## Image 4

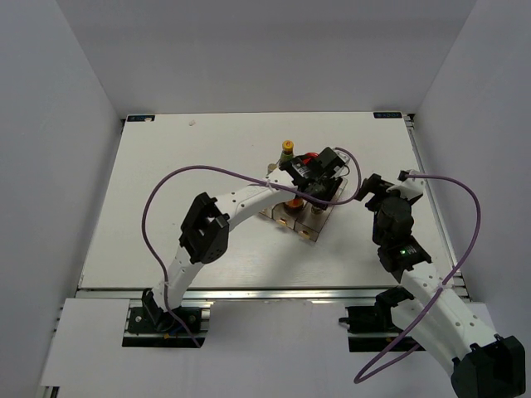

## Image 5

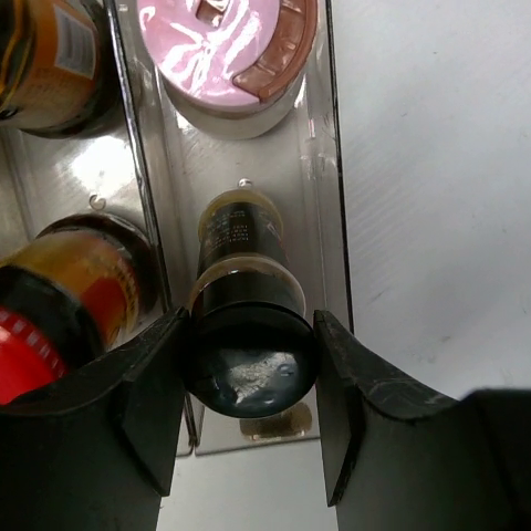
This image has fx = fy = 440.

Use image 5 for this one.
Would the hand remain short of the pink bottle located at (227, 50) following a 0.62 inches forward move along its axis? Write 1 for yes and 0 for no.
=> 1
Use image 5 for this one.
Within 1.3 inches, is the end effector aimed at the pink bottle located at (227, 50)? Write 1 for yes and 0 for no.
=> 0
